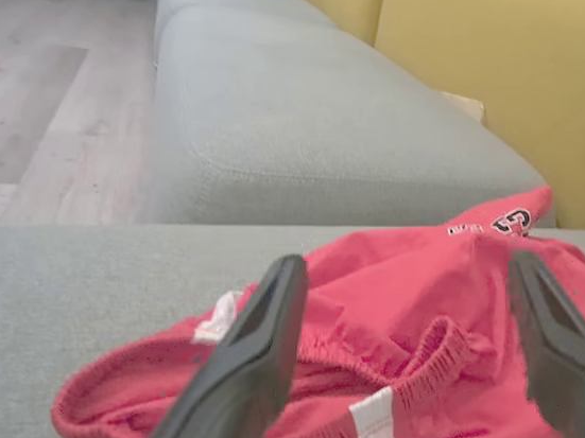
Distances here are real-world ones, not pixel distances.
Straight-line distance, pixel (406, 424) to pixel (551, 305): 15.8 centimetres.
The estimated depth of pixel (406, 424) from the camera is 22.0 centimetres.
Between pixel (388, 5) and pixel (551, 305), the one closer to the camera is pixel (551, 305).
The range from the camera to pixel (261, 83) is 84.4 centimetres.
